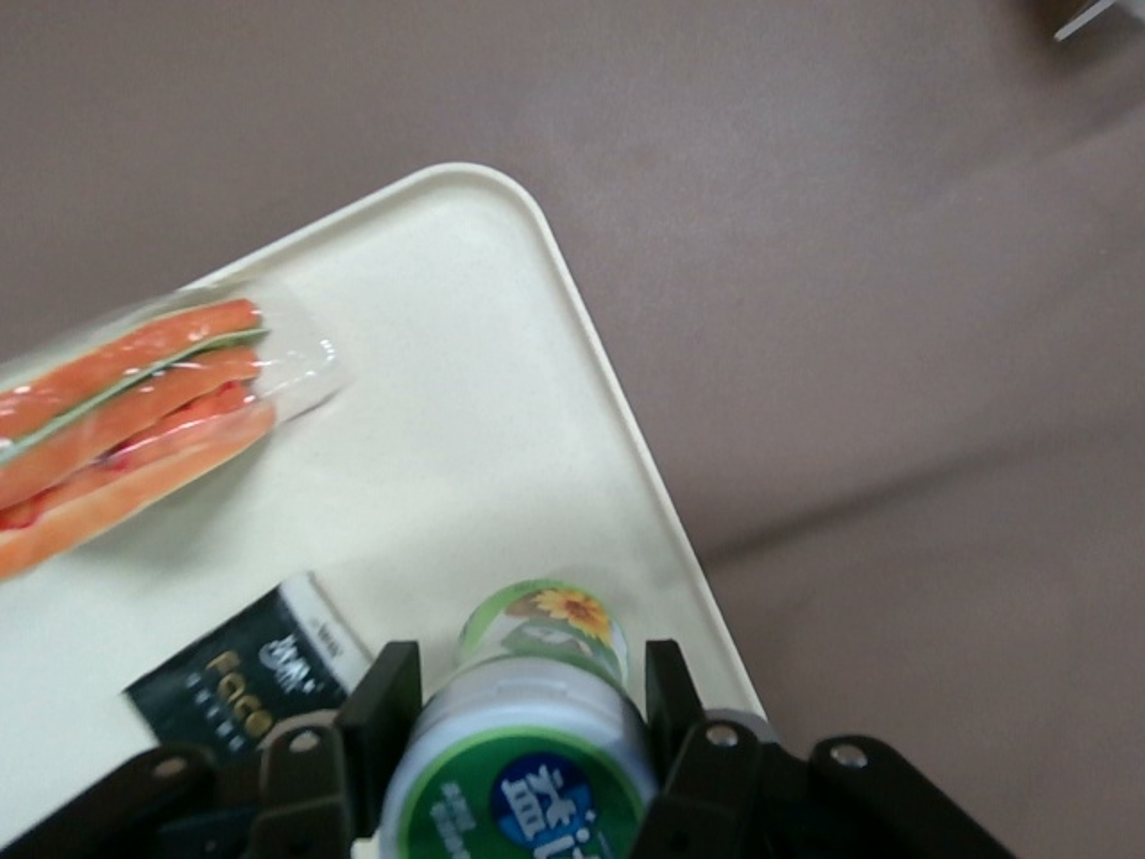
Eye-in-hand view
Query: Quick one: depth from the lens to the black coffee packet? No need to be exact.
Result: 24 cm.
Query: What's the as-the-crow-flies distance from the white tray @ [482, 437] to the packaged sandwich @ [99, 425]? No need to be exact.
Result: 12 cm.
